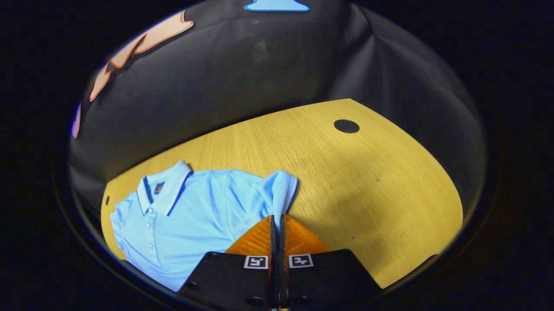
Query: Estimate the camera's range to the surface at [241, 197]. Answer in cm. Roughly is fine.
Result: 18 centimetres
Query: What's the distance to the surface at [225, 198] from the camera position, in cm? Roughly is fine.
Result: 18 centimetres
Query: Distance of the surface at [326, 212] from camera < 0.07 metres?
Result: no
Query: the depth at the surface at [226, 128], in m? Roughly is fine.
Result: 0.32 metres
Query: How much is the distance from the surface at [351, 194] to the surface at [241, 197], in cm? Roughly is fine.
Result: 15 centimetres
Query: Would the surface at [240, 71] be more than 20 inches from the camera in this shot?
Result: no
